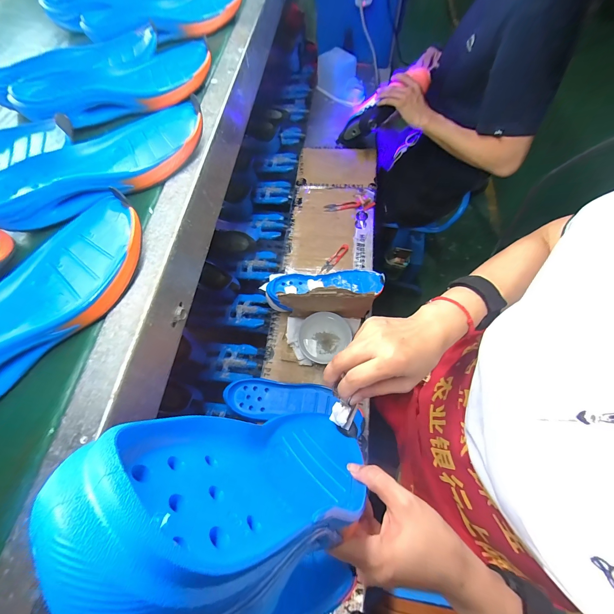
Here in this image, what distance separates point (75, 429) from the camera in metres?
0.231

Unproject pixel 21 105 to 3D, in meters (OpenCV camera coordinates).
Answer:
(-0.394, -0.278, 0.384)

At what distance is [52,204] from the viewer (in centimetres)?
32.1

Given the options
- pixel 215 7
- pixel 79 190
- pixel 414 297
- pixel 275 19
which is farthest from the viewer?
pixel 414 297

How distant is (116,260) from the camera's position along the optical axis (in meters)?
0.275

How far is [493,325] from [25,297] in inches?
17.94

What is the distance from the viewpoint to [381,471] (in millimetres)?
249

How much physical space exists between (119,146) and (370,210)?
60.2 centimetres

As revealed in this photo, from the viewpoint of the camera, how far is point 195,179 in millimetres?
353

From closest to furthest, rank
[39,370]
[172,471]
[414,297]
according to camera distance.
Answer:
[172,471]
[39,370]
[414,297]

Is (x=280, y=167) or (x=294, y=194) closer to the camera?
(x=294, y=194)

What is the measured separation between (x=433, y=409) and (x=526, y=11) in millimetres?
710

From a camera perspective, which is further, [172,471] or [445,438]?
[445,438]

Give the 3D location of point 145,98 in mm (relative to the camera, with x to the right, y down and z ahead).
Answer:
(-239, -309, 414)

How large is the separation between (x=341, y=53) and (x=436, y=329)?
1.099 meters

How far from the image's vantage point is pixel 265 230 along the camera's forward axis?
81.9cm

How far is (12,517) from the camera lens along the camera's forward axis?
20.7cm

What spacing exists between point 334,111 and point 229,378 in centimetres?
96.6

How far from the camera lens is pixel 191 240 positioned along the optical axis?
351mm

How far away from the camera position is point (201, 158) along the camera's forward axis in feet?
1.211

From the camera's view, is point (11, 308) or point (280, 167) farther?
point (280, 167)

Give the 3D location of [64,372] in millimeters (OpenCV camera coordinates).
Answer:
(-221, 60, 254)

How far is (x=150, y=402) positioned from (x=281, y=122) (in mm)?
1034
